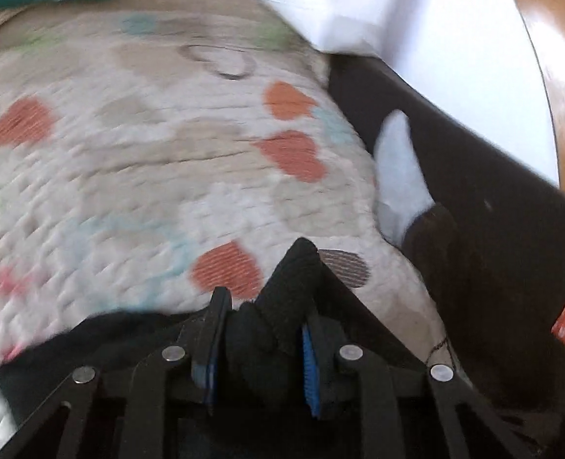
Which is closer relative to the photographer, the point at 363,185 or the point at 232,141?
the point at 232,141

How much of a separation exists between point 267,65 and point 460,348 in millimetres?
523

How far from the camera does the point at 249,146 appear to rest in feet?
1.112

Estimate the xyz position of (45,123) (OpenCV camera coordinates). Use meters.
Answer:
(-0.231, -0.102, 0.214)

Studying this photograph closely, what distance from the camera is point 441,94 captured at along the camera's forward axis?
1.611 ft

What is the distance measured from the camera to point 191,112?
12.54 inches

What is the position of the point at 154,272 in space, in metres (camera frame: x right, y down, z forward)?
(-0.103, 0.035, 0.226)

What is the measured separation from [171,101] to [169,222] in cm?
15.7

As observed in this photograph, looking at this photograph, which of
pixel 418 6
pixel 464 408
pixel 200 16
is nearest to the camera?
pixel 464 408

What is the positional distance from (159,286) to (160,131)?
0.165 metres

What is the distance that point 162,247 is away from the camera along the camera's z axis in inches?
9.40

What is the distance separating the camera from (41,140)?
206 mm

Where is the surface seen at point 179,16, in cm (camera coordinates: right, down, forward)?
(-16.1, -34.5, 37.8)

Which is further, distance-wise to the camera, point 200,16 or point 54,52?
point 200,16

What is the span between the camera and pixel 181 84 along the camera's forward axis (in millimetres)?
330

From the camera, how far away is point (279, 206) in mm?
323

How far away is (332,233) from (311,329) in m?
0.254

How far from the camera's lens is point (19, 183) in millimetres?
181

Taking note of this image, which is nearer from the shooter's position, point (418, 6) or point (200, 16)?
point (200, 16)

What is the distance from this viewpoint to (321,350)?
0.274ft

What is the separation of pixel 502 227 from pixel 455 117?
0.786ft

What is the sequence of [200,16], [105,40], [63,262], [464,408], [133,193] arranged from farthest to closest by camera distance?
[200,16], [105,40], [133,193], [63,262], [464,408]

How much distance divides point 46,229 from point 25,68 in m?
0.229
